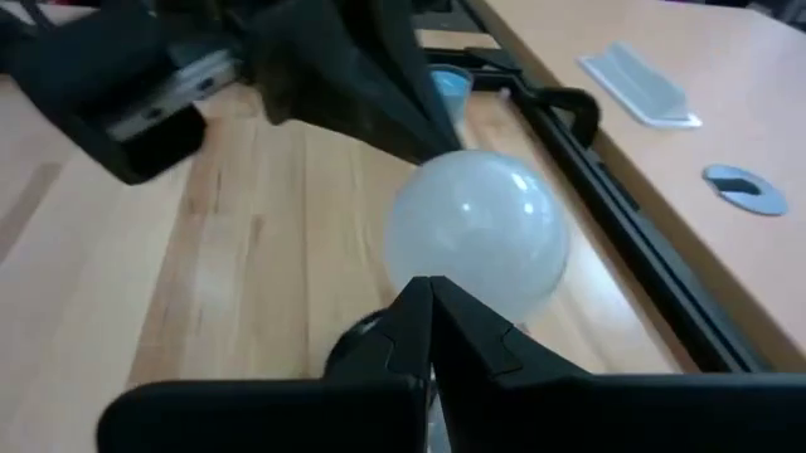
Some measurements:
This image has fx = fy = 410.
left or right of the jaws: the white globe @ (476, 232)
Right, I think.

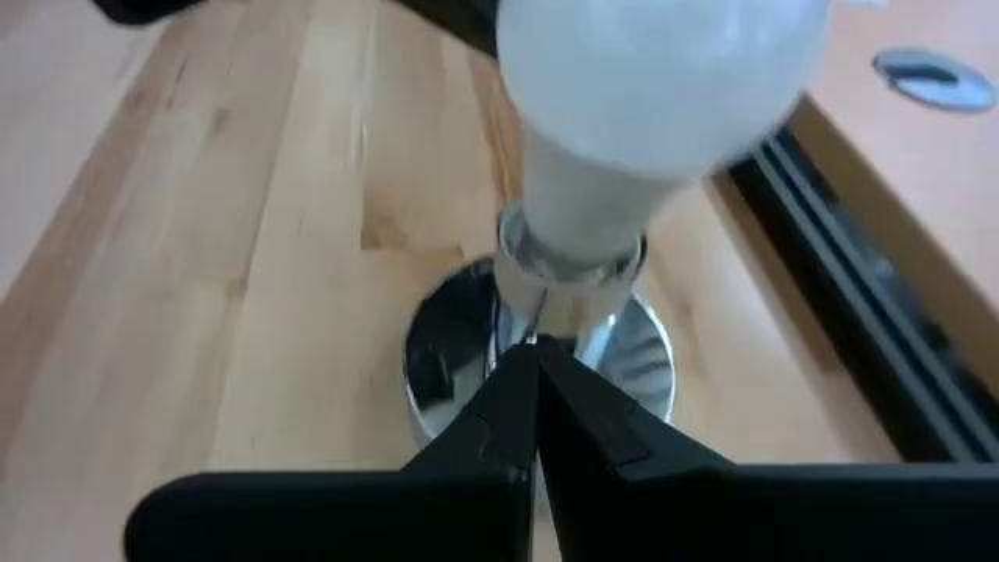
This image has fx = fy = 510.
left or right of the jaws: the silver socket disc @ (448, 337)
Left, I think.

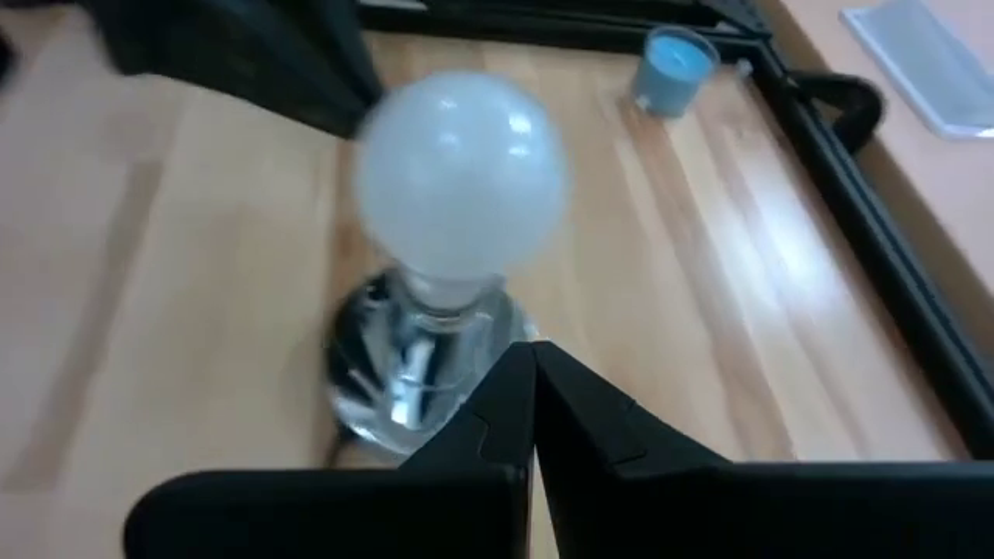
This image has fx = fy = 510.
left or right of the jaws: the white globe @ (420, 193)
Left, I think.

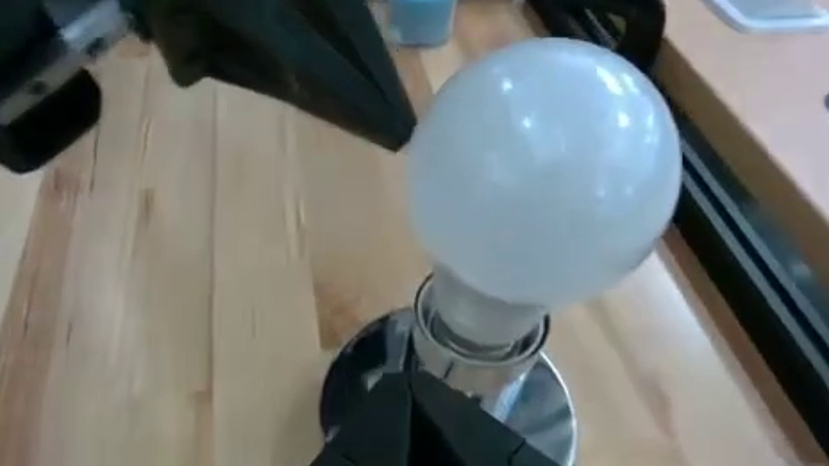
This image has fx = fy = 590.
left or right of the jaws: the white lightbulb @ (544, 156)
Right, I think.

